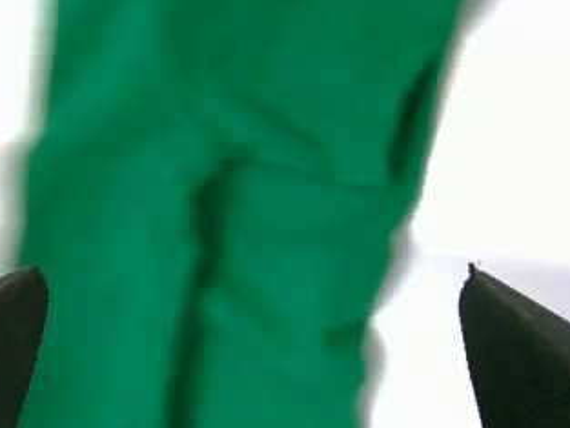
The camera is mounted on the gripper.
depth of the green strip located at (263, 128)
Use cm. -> Looks like 29.1 centimeters.
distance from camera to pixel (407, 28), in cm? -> Roughly 27.1 centimeters.
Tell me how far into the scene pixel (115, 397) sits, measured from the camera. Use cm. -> 31.9 centimeters or so.
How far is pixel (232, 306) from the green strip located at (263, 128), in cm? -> Close to 7.5 centimeters.
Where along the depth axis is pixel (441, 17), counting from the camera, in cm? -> 26.8 centimeters from the camera.
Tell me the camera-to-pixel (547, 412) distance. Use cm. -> About 10.3 centimeters.
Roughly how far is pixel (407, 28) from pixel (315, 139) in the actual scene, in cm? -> I'd say 5.5 centimeters.
